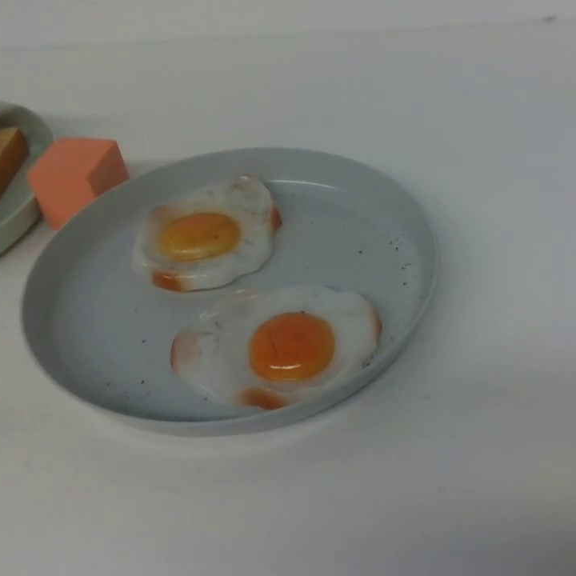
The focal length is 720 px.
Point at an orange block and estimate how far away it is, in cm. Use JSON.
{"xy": [78, 169], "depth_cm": 37.0}
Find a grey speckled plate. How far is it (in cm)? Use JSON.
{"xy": [356, 241], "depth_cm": 36.8}
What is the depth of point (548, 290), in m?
0.34
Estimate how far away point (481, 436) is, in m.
0.28
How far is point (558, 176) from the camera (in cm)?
40.3
